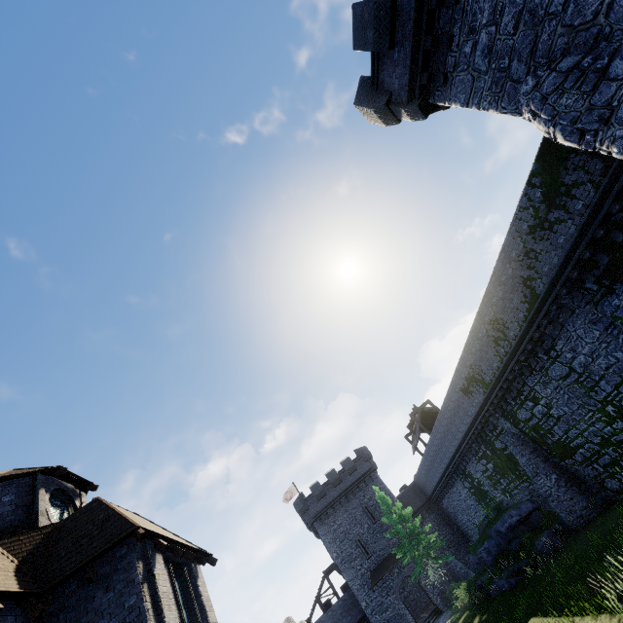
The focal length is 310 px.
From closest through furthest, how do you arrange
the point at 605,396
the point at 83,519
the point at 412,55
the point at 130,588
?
the point at 130,588 < the point at 412,55 < the point at 83,519 < the point at 605,396

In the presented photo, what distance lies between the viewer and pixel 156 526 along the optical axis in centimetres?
1493

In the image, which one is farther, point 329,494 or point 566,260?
point 329,494

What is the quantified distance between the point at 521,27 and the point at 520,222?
7324 mm

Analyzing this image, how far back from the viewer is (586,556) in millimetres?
14250

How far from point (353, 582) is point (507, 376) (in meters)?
30.1

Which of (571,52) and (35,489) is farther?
(35,489)

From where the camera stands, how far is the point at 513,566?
1931cm

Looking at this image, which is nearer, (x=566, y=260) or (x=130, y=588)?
(x=130, y=588)

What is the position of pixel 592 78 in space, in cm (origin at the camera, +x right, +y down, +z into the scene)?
(692, -574, 767)

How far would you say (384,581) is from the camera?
33344 millimetres

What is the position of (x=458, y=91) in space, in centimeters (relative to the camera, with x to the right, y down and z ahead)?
(512, -762, 1082)

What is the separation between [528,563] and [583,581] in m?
7.78

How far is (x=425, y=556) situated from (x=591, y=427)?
64.0ft

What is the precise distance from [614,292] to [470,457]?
806 inches

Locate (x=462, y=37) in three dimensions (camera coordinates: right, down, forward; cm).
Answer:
(483, -874, 994)

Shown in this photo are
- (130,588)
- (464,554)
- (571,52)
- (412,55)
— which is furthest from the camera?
(464,554)

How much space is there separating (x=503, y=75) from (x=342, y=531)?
4308 centimetres

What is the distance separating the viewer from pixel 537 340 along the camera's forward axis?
16453 millimetres

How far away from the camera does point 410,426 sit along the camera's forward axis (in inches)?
1451

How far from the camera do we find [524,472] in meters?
22.5

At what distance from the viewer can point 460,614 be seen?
76.1 ft

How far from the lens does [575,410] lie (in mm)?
16578
